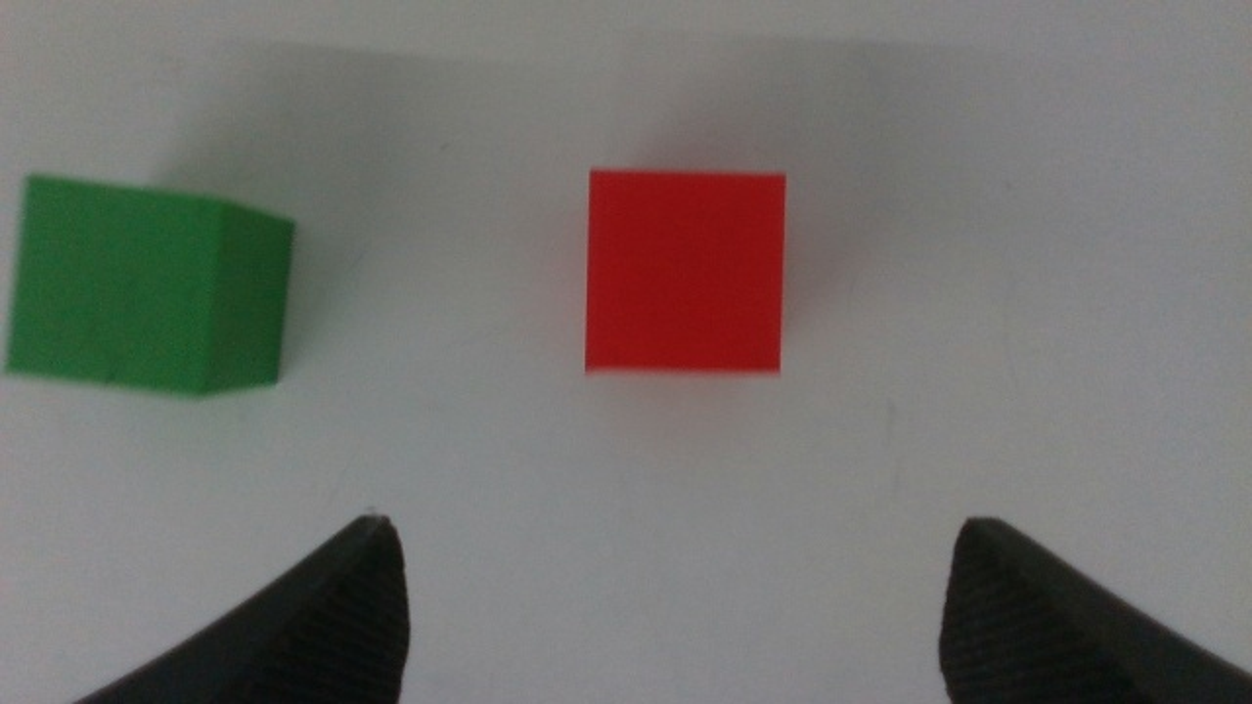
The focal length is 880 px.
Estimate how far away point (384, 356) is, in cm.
27.2
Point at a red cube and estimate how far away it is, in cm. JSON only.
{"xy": [685, 270], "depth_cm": 21.8}
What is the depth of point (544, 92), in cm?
27.2
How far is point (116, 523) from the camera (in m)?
0.271
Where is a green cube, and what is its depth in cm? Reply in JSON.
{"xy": [143, 286], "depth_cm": 22.2}
